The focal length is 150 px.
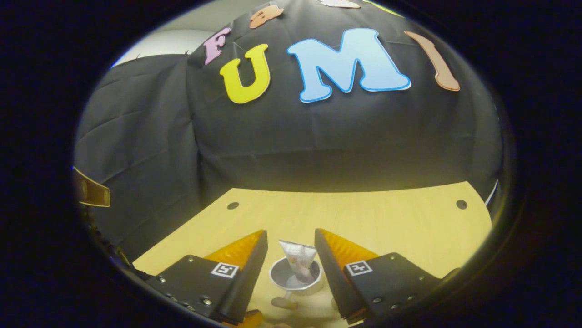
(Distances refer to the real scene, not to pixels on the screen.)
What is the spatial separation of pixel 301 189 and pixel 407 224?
45.3 cm

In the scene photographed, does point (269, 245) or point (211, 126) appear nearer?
point (269, 245)

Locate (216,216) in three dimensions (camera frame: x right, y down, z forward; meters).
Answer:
(-0.302, 0.219, 0.501)

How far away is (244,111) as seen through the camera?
59.1 cm

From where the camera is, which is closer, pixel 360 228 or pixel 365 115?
pixel 360 228

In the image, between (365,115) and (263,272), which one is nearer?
(263,272)

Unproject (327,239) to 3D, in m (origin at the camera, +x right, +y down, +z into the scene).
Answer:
(0.034, 0.075, 0.118)

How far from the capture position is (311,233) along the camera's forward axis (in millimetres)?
361

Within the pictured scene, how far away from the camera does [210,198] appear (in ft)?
3.189

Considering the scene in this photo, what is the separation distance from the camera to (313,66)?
38.2cm

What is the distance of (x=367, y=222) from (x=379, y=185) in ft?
0.606

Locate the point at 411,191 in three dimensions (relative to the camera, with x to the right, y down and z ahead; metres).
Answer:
(0.432, 0.095, 0.391)

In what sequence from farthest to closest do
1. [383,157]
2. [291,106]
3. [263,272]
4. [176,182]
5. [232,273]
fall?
[176,182] > [291,106] > [383,157] > [263,272] > [232,273]

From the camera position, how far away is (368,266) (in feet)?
0.199

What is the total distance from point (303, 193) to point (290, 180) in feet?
0.298

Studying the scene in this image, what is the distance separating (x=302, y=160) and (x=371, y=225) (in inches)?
14.35

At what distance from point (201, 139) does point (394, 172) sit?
103.1cm

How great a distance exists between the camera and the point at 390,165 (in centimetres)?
40.7

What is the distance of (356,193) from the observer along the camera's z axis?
0.497 metres

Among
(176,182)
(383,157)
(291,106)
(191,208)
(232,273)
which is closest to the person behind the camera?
(232,273)

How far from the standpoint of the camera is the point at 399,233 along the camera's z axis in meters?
0.259

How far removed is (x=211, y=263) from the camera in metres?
0.066

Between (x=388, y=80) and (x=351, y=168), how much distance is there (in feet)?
1.180
